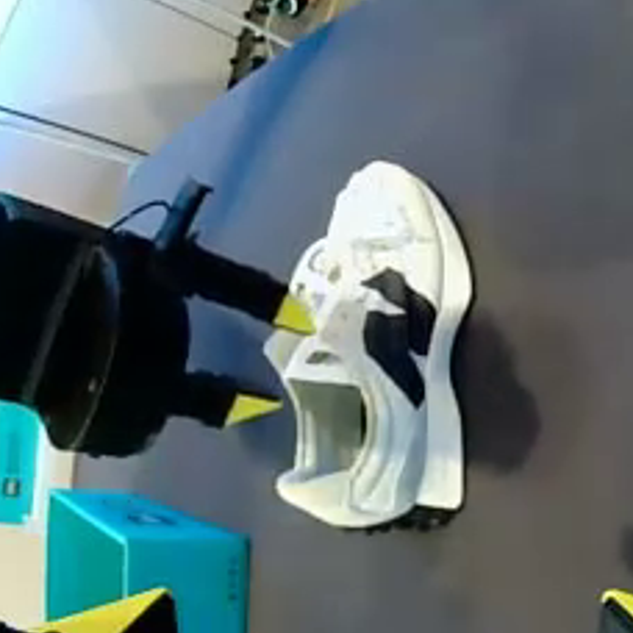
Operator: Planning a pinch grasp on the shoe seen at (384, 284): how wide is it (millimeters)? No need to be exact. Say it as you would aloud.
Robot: one hundred thirty-one millimetres
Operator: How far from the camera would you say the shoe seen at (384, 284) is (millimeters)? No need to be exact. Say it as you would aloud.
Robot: four hundred eight millimetres
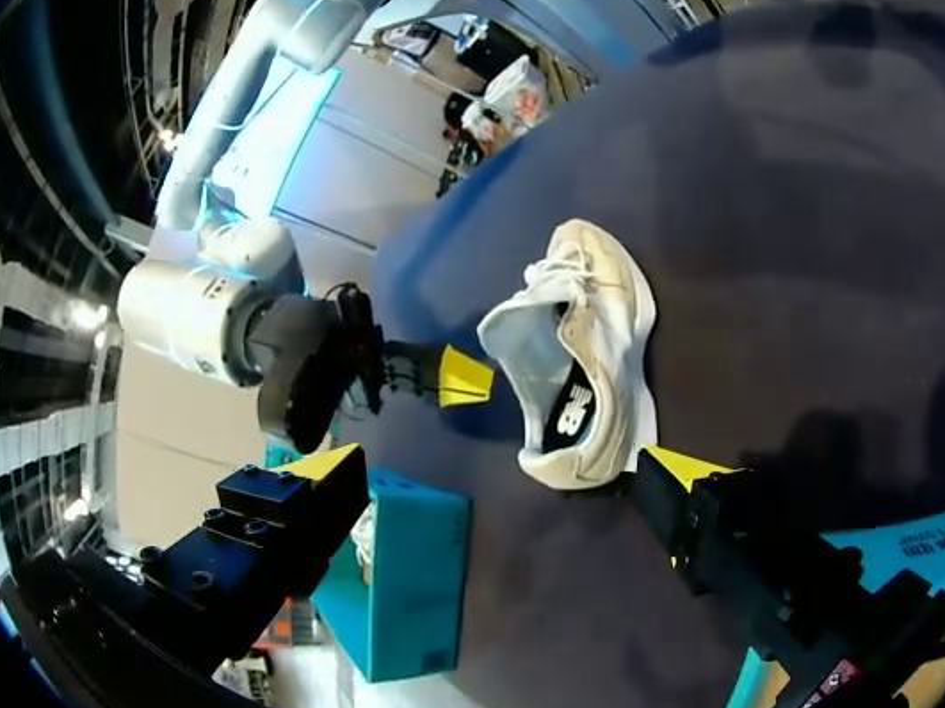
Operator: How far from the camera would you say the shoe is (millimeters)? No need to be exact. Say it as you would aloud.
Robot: two hundred eighty-seven millimetres
